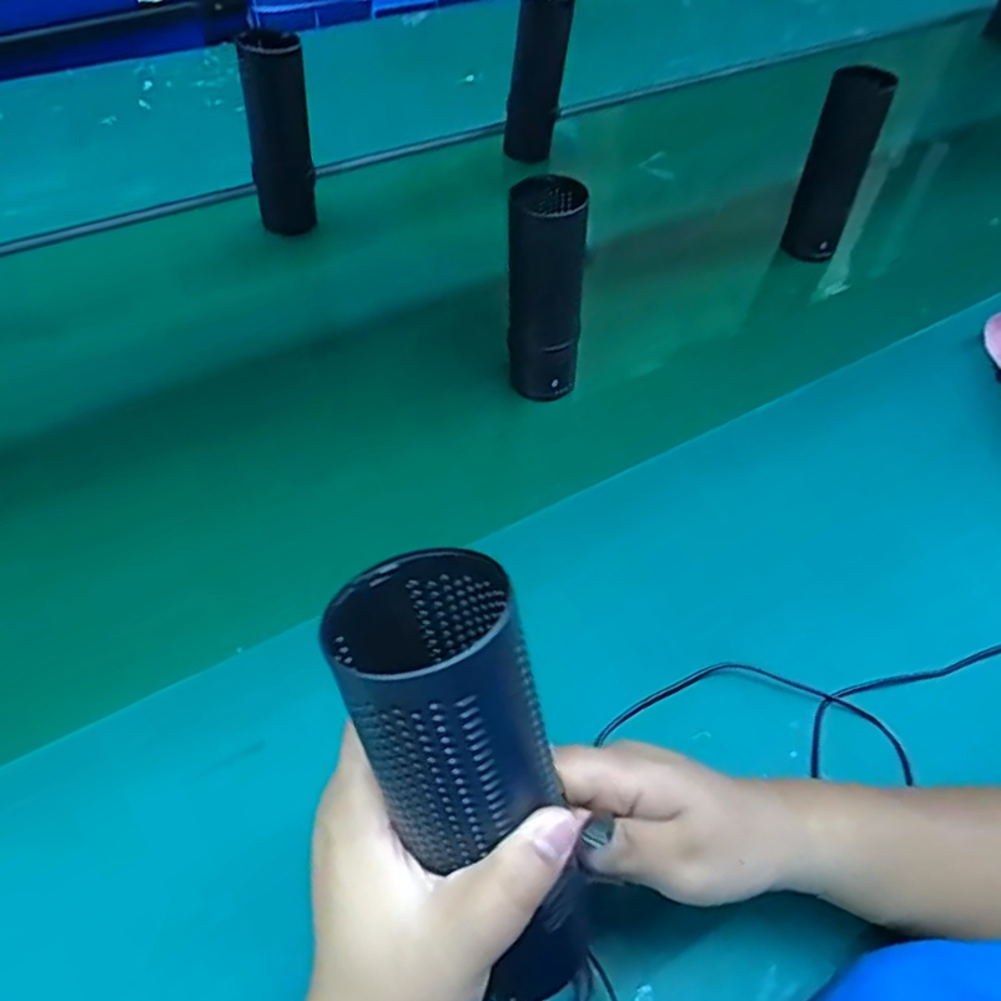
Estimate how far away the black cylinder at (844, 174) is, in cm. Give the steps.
Endpoints: (869, 65), (806, 262)
Physical size ≈ 19.3 cm
Size in the image = √((869 - 806)² + (262 - 65)²) = 207 px
Focal length ≈ 750 px
Distance = focal length × physical size / size in the image = 750 × 19.3 / 207 = 69.9 cm
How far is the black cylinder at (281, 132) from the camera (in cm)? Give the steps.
Endpoints: (266, 30), (292, 235)
Physical size ≈ 19.1 cm
Size in the image = √((292 - 266)² + (235 - 30)²) = 207 px
Distance = focal length × physical size / size in the image = 750 × 19.1 / 207 = 69.2 cm
